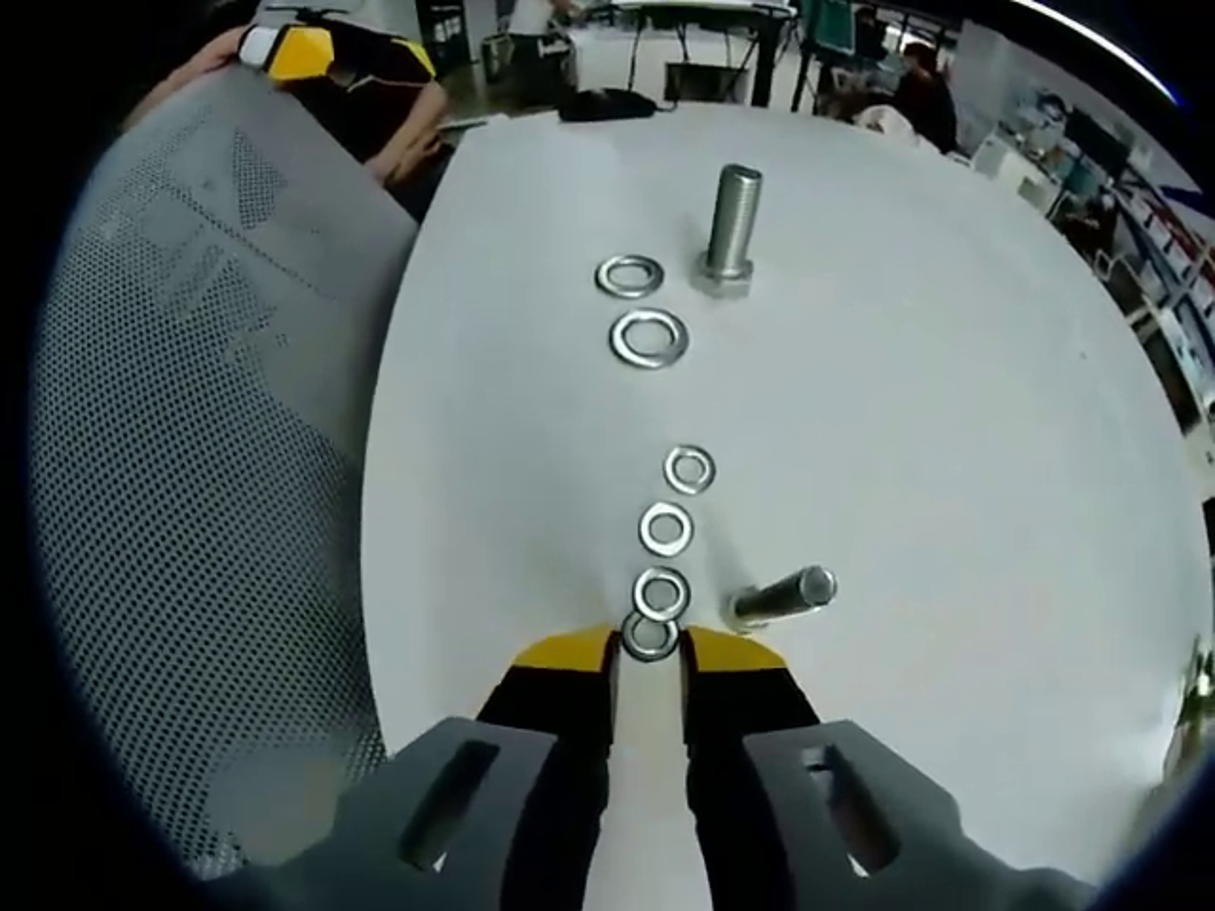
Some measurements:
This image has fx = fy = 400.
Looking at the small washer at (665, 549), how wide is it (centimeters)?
2
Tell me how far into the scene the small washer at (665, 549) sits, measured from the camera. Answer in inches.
5
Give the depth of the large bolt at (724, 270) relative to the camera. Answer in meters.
0.18
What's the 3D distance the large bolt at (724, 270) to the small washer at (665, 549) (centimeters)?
14
